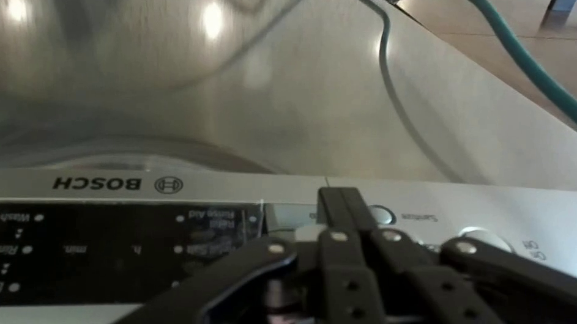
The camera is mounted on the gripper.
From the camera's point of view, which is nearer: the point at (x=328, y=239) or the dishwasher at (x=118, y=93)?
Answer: Closer: the point at (x=328, y=239)
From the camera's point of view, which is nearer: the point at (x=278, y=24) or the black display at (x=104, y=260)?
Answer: Closer: the black display at (x=104, y=260)
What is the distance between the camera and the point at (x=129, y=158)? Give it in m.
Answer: 0.231 m.
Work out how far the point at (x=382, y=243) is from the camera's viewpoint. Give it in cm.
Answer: I'd estimate 12.8 cm.
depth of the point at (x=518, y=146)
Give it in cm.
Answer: Depth: 30.5 cm.
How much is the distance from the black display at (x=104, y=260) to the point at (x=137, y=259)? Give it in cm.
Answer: About 1.1 cm apart.
